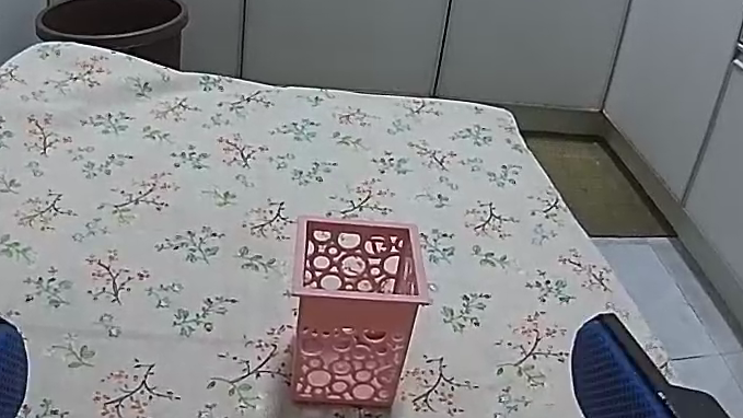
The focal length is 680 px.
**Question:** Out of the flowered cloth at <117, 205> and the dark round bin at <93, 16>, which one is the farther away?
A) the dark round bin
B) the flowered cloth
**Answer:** A

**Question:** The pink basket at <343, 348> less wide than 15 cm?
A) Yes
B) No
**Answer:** A

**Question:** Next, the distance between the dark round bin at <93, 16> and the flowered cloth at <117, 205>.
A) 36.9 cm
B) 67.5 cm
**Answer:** B

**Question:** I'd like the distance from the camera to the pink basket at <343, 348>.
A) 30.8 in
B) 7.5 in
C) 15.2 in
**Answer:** C

